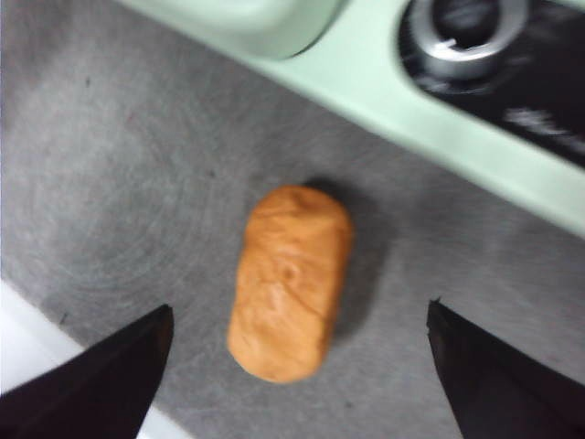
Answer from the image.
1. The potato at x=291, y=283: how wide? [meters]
Roughly 0.049 meters.
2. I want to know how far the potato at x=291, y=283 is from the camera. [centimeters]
Roughly 18.0 centimeters.
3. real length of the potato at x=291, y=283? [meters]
Roughly 0.090 meters.
